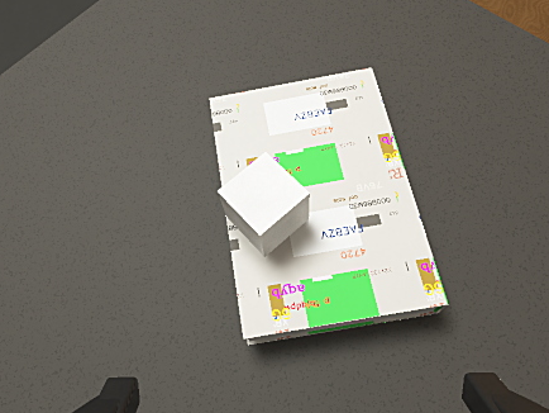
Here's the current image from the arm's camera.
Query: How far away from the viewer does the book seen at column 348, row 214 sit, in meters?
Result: 0.309 meters
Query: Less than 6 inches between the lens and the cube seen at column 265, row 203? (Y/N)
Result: N
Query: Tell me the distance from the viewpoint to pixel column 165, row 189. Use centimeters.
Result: 35.3 centimeters
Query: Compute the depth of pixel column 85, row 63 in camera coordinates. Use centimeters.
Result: 40.8 centimeters
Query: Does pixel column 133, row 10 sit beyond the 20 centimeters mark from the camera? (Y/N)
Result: Y
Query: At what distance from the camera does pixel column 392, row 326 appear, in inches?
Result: 12.0 inches
